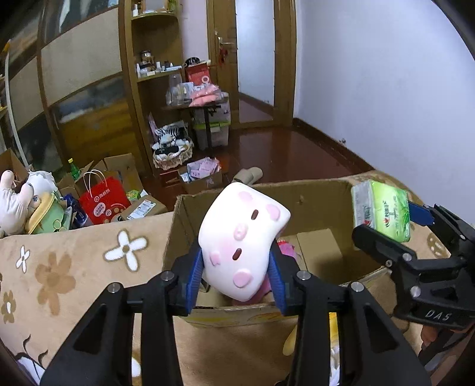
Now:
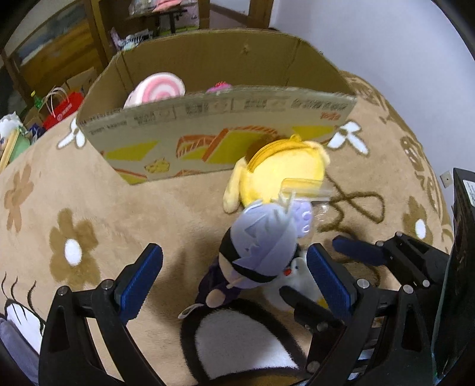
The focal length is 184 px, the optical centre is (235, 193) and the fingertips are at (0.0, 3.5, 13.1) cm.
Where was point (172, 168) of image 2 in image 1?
[240, 323]
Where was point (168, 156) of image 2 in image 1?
[240, 320]
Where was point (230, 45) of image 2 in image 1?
[288, 197]
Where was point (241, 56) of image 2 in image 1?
[297, 206]
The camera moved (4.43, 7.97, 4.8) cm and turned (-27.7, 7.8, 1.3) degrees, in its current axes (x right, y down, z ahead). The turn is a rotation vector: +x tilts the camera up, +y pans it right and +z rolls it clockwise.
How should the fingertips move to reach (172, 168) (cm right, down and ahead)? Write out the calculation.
In image 1: (240, 323)
Lens distortion: too large to triangulate
Estimated depth ≈ 18.1 cm
Right of the camera ≈ -6.4 cm
Down from the camera ≈ -2.6 cm
Offset = (right, down, depth) - fingertips = (-6.4, -2.6, 18.1) - (0.0, 3.5, 13.1) = (-6.4, -6.1, 5.0) cm
Between the fingers? no
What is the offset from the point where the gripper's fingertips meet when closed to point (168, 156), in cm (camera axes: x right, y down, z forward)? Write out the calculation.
In image 1: (240, 320)
Lens distortion: too large to triangulate
Estimated depth ≈ 16.1 cm
Right of the camera ≈ -6.3 cm
Down from the camera ≈ -3.5 cm
Offset = (right, down, depth) - fingertips = (-6.3, -3.5, 16.1) - (0.0, 3.5, 13.1) = (-6.3, -7.0, 3.0) cm
Between the fingers? no
